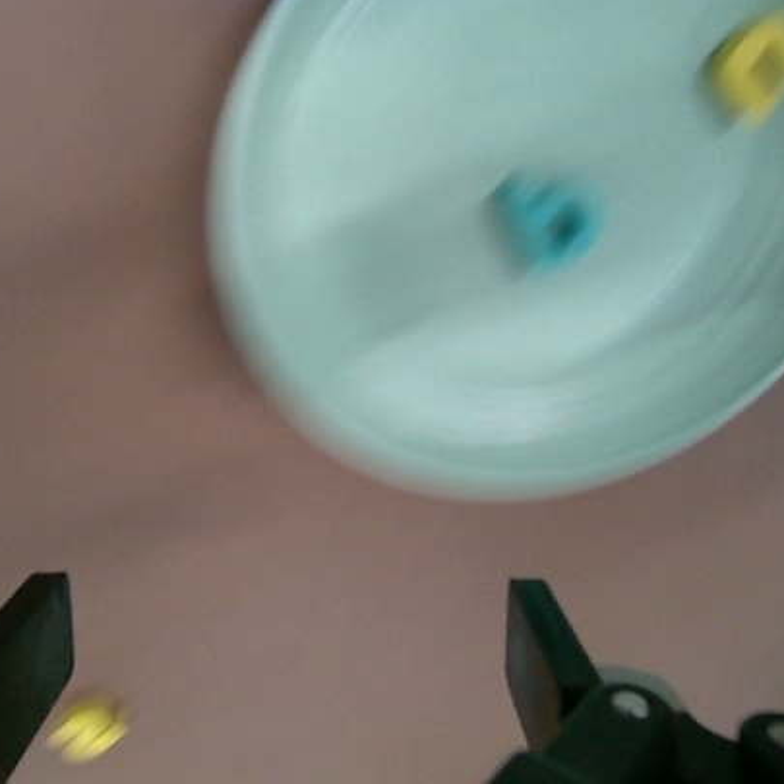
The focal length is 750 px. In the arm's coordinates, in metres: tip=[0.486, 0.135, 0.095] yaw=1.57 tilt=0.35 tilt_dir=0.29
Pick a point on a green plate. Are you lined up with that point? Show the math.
Green plate: pixel (361, 88)
Where the gripper would land: (278, 368)
Offset right in the image: about 0.027 m
Offset up in the image: about 0.093 m
Image right, in the arm's axes = (cos(yaw), sin(yaw)) = (cos(1.57), sin(1.57)) = (0.001, 1.000)
Image up, in the arm's axes = (-sin(yaw), cos(yaw)) = (-1.000, 0.001)
Move = offset right * image right + offset up * image up = 0.027 * (0.001, 1.000) + 0.093 * (-1.000, 0.001) = (-0.093, 0.027) m
New position = tip + move = (0.486, 0.135) + (-0.093, 0.027) = (0.393, 0.162) m
Length of the move = sqrt((-0.093)^2 + 0.027^2) = 0.097 m
Lined up (within 0.02 m)? 0.097 >= 0.02, so no
